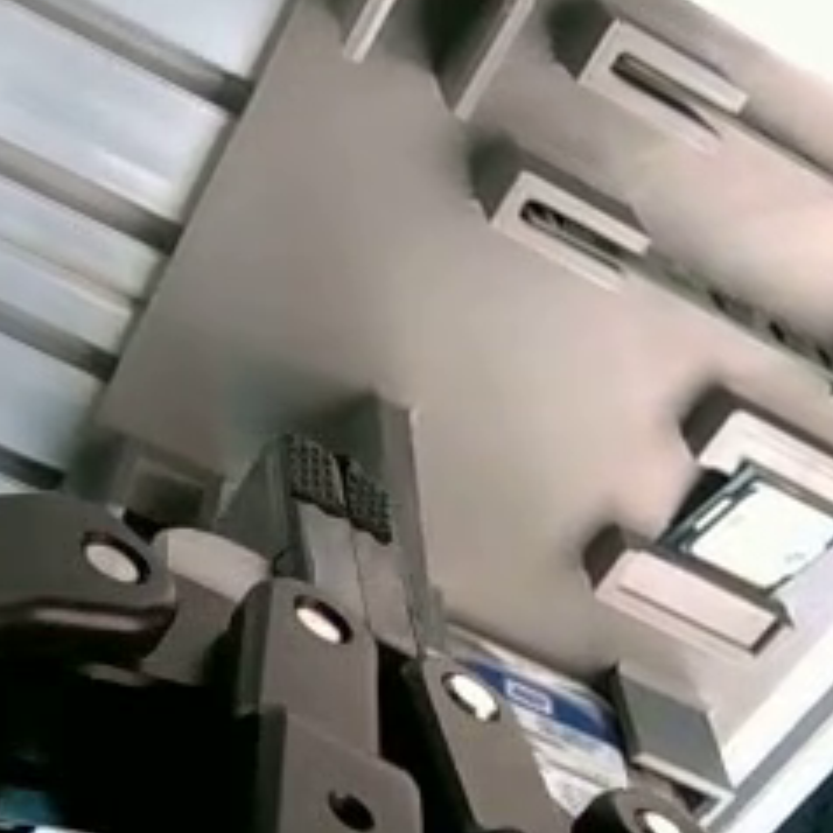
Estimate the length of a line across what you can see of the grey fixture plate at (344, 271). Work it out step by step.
Actual size: about 16.5 cm
Edges: (449, 609), (748, 43)
Apparent size = sqrt((748 - 449)^2 + (609 - 43)^2) = 640 px
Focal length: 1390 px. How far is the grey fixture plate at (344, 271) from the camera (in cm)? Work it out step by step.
Distance = focal length * actual size / apparent size = 1390 * 16.5 / 640 = 35.8 cm
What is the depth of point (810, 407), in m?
0.364
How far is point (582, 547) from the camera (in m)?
0.392
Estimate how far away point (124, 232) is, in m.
0.355
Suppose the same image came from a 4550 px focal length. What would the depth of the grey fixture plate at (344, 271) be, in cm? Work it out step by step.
Distance = focal length * actual size / apparent size = 4550 * 16.5 / 640 = 117.3 cm
